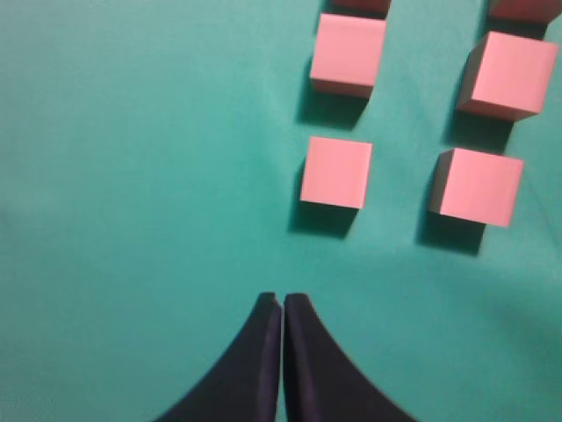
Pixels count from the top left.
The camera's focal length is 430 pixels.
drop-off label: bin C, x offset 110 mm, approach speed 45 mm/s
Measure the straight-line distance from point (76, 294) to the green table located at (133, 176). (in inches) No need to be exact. 3 inches
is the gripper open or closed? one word Closed
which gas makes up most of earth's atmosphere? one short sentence Nitrogen makes up most of Earth's atmosphere.
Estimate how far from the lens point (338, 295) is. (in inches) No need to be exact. 9 inches
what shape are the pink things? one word Cubes
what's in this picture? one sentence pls Several pink blocks sit on a green surface, with dark gripper fingers at the bottom edge of the view.
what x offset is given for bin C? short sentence The x offset for bin C is 110 mm.
